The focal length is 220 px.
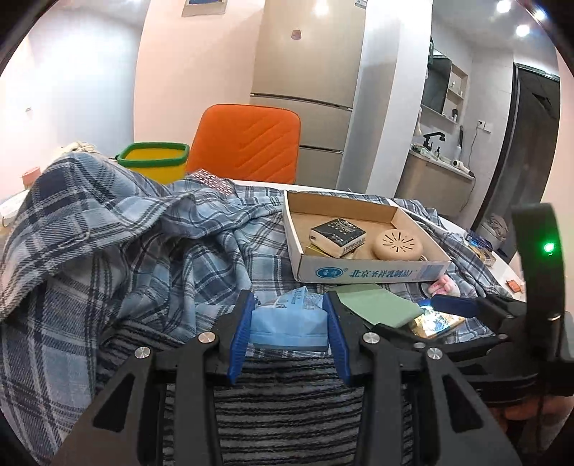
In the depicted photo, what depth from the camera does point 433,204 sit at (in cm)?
144.9

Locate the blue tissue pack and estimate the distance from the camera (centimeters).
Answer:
(289,323), 10.5 centimeters

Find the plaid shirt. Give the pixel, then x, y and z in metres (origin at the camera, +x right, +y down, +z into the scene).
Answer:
[144, 251], at (-0.147, 0.012, 0.194)

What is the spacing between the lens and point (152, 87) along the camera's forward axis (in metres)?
1.092

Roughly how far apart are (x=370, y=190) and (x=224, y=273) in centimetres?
130.2

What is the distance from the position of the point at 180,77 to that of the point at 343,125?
117.2cm

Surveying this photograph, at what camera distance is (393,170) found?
4.135 feet

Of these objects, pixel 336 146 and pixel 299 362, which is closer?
pixel 299 362

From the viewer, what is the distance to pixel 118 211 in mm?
113

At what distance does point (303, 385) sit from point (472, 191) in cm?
220.8

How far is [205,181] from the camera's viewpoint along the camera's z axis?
390 mm

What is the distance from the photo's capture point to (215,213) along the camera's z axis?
0.954 feet

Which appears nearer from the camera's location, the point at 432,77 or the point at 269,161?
the point at 269,161

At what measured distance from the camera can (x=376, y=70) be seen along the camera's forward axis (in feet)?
3.477

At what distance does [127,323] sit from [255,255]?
0.162 meters

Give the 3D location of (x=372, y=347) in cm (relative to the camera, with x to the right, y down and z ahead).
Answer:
(3.1, 3.9, 6.8)

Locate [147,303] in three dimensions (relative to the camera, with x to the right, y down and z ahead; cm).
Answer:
(-11.1, 5.1, 14.6)

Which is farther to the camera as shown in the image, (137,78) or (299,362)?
(137,78)

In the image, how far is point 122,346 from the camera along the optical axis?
10.5 centimetres
